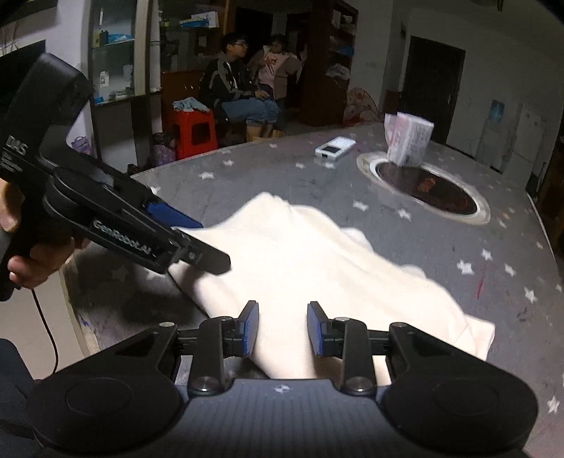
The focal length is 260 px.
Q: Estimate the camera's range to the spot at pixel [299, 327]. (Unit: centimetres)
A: approximately 16.0 centimeters
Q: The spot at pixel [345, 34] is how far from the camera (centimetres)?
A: approximately 300.6 centimeters
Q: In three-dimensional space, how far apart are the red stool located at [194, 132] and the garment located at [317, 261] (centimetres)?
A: approximately 194.8 centimeters
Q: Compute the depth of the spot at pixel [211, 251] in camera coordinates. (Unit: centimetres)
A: approximately 18.4 centimeters
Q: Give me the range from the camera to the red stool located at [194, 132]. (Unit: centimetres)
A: approximately 181.3 centimeters
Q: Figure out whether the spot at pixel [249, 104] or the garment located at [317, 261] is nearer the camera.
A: the garment located at [317, 261]
